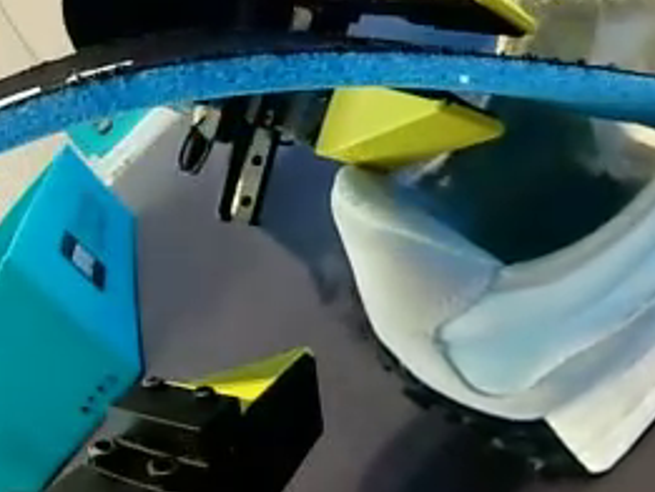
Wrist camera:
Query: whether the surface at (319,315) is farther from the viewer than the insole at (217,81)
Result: yes
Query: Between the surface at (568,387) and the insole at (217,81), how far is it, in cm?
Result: About 13.0 cm.
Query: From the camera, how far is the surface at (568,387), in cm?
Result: Roughly 14.4 cm from the viewpoint.
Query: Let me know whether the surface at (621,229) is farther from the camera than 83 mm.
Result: yes
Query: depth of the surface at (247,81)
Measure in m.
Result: Close to 0.073 m.
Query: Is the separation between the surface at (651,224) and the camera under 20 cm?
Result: yes
